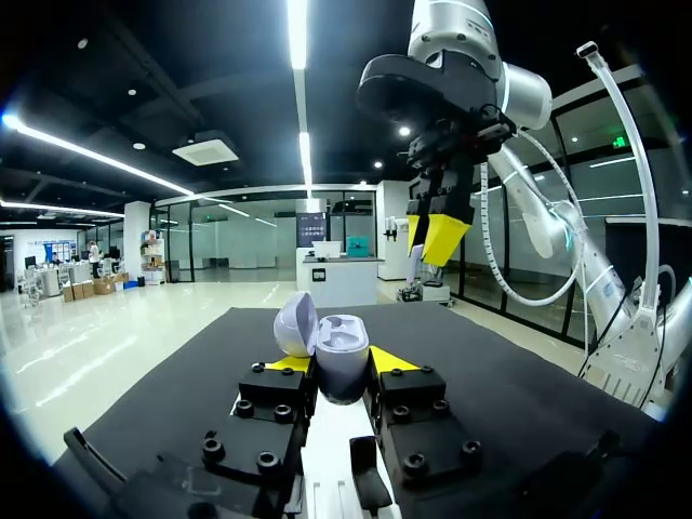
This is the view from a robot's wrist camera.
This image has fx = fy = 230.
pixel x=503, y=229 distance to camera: 245 centimeters.
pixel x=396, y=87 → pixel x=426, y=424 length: 18 centimeters.
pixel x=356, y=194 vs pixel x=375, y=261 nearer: Pixel x=375, y=261.
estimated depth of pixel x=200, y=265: 458 centimeters.
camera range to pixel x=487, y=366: 29 centimeters.
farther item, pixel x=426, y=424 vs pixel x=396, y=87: Pixel x=396, y=87.
